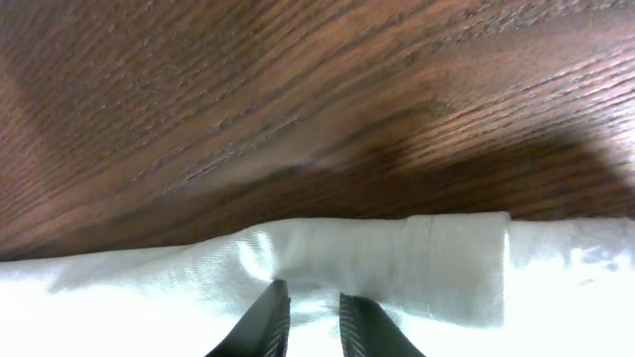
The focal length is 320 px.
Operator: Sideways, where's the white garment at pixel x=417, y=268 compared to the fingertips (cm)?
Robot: 2.4 centimeters right
